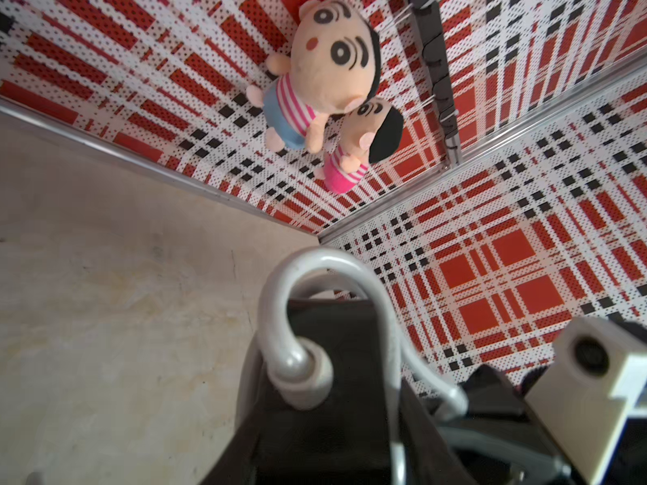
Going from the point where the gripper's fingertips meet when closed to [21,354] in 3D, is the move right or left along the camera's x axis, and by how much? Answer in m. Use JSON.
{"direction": "left", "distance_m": 0.274}

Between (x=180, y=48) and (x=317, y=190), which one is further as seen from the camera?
(x=317, y=190)

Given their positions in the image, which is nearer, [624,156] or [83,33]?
[83,33]

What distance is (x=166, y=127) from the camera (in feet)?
1.488

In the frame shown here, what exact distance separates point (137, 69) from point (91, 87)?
0.067 metres

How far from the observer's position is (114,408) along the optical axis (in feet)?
0.965

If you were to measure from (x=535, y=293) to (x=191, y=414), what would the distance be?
727 mm

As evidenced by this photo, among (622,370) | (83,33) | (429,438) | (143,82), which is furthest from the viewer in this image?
(143,82)

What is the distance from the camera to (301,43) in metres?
0.308

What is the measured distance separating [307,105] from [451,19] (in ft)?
0.846

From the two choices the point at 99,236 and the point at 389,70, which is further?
the point at 389,70

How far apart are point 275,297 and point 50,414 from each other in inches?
12.75

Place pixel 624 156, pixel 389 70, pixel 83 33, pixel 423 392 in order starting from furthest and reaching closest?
pixel 624 156
pixel 423 392
pixel 389 70
pixel 83 33

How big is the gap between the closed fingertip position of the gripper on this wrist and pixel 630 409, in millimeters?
158

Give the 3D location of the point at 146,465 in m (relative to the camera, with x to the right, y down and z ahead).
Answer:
(-0.185, 0.219, 0.296)

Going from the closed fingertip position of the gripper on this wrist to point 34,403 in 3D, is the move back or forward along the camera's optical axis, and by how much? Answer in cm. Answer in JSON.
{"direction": "forward", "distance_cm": 15.6}

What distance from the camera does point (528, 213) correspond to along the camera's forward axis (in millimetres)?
656

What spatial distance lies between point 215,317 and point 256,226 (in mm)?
237

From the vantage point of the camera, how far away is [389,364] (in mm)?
77

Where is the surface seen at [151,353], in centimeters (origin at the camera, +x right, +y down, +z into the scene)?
(-20.9, 12.6, 34.3)

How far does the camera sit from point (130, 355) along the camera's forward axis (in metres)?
0.325

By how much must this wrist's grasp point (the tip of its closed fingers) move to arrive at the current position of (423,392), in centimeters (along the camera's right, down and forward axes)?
(19.1, 22.1, 42.4)

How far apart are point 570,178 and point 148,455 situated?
91.3 cm

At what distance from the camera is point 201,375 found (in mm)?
383

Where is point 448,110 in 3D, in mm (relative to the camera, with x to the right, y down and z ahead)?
(240, -236, 506)

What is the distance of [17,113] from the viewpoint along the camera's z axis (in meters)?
0.342

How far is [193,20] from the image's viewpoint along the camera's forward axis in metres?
0.329
